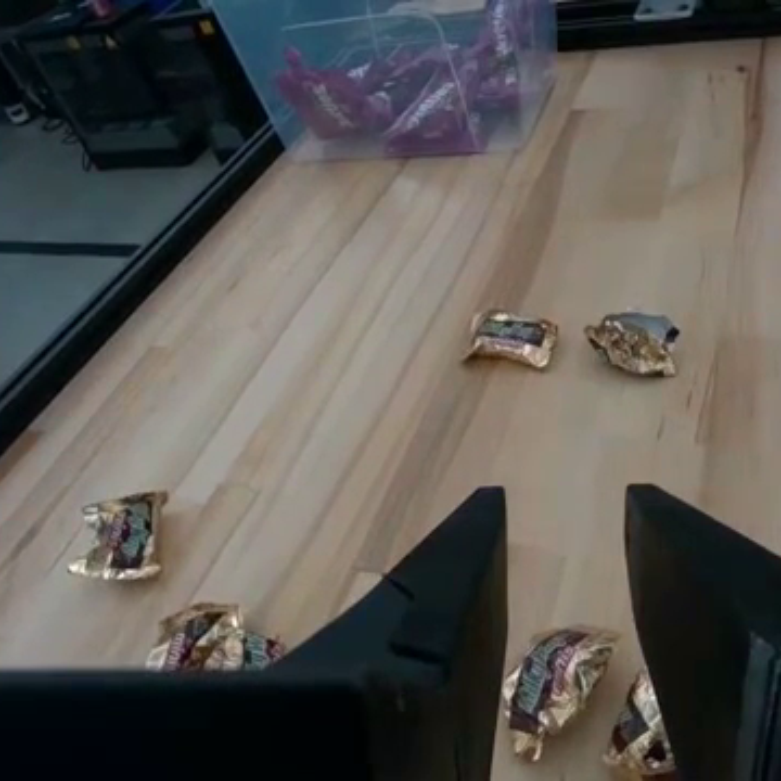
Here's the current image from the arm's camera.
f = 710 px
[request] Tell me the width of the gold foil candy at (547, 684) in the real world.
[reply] 2.4 cm.
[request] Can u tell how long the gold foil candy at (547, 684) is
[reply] 4.5 cm.
